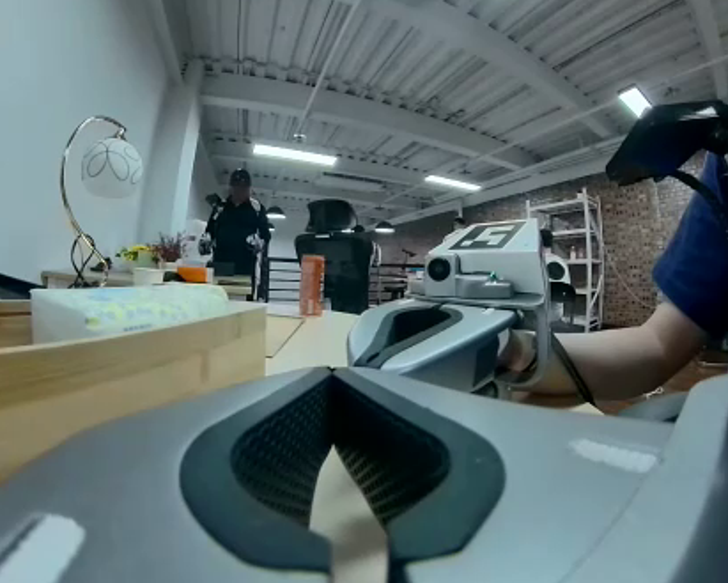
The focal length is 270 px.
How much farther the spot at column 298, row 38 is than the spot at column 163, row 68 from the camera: 0.32 m.
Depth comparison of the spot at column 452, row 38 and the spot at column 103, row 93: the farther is the spot at column 452, row 38.
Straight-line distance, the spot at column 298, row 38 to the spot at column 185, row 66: 1.25 m.
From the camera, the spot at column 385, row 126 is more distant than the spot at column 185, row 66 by 1.18 m.
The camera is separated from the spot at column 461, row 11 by 1.46 m.
